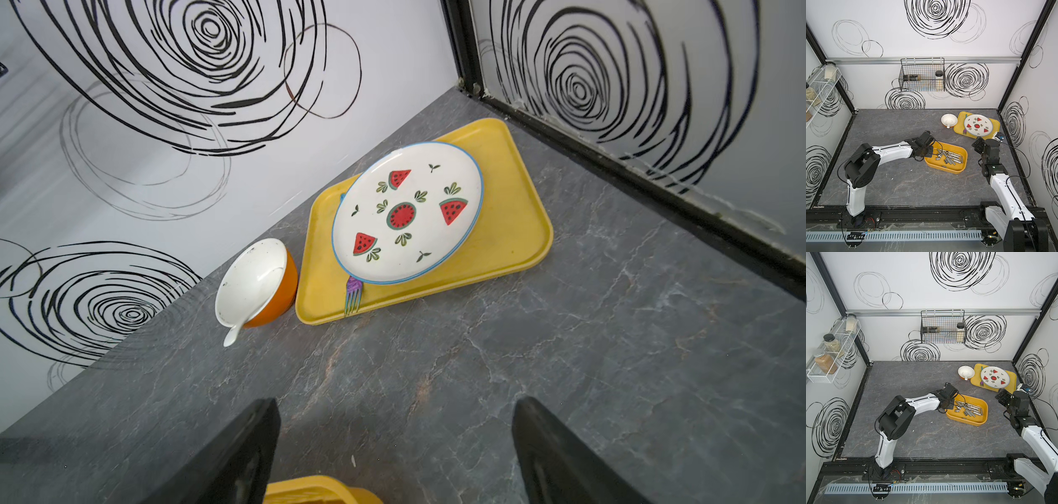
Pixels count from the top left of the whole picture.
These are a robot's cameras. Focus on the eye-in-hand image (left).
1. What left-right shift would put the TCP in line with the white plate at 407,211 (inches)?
0.6 inches right, more or less.
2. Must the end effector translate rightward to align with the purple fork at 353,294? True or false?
false
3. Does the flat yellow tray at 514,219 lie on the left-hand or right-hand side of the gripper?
Easy: right.
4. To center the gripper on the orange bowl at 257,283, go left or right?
Left.
